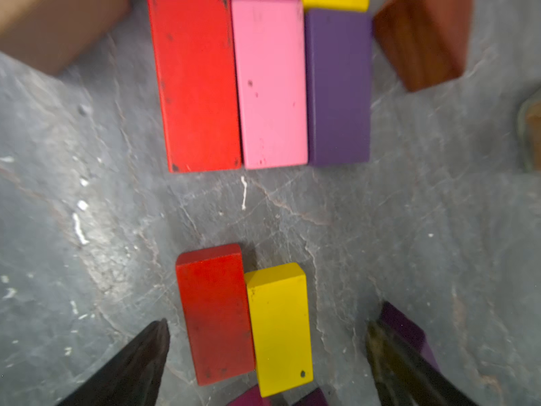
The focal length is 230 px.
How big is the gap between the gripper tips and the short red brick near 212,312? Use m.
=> 0.029 meters
